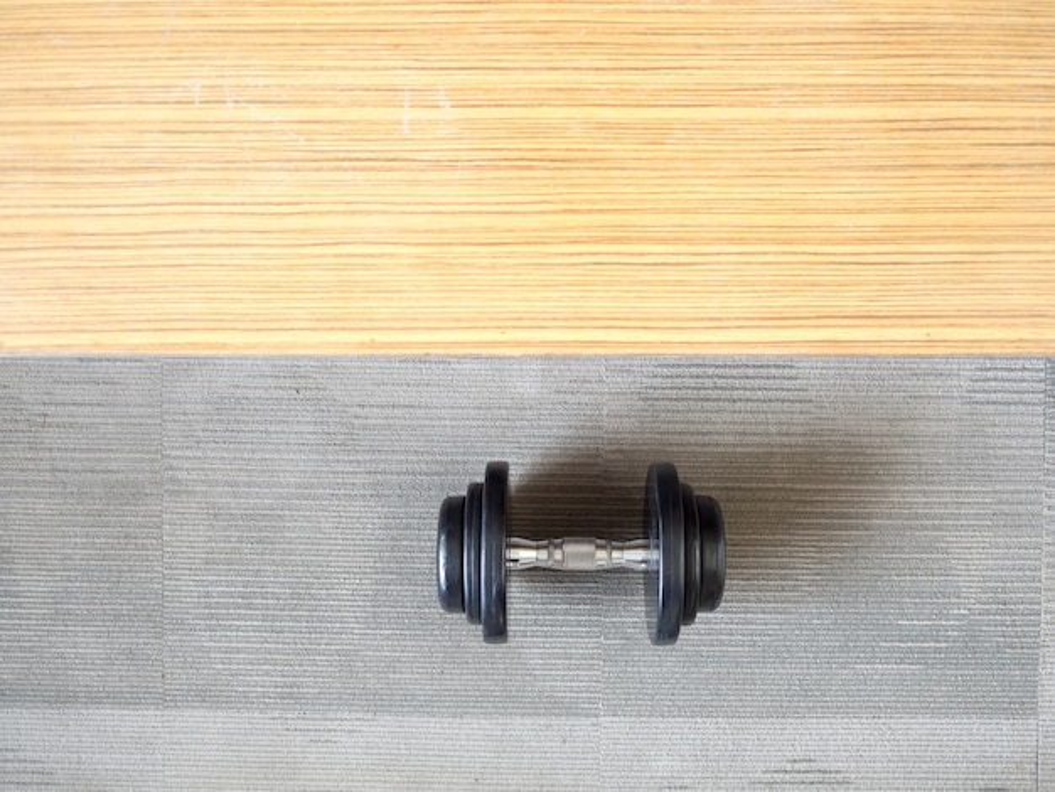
Q: Calculate the distance from the dumbbell @ (659,553) to the black weight plate @ (494,553). Answer in m.
A: 0.15 meters
Q: Calculate the distance from point (803,518) to the dumbbell handle @ (578,555). Answer in m.
A: 0.29 meters
Q: Calculate the distance from point (846,622) to point (583,299). Answer in m.
A: 0.62 meters
Q: Determine whether the black weight plate @ (494,553) or point (803,518) is closer to the camera.
A: The black weight plate @ (494,553)
